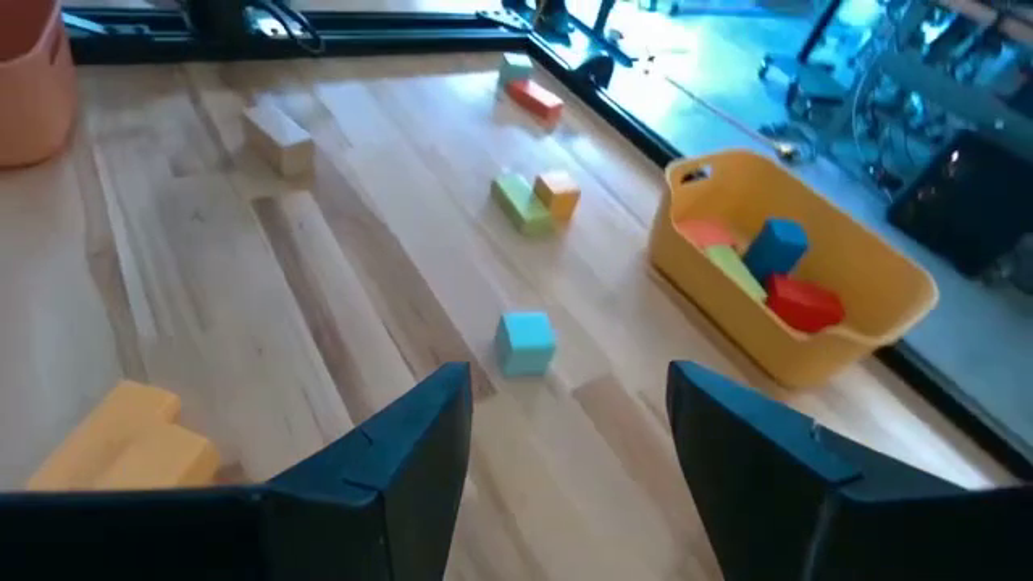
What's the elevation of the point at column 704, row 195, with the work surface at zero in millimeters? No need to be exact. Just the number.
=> 41
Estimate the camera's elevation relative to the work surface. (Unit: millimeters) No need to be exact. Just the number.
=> 279
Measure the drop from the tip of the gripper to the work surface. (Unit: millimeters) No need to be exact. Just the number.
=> 193
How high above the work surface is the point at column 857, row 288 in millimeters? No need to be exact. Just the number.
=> 42
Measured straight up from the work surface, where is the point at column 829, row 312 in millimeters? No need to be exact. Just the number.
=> 33
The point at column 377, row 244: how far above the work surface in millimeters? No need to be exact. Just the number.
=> 0
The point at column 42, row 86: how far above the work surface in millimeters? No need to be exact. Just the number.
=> 47
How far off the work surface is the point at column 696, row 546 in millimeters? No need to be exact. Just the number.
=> 0
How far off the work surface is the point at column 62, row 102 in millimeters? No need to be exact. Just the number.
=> 27
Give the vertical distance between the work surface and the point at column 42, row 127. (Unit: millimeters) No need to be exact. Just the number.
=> 21
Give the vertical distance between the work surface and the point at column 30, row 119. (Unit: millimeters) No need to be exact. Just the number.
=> 29
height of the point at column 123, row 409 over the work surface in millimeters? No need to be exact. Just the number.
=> 16
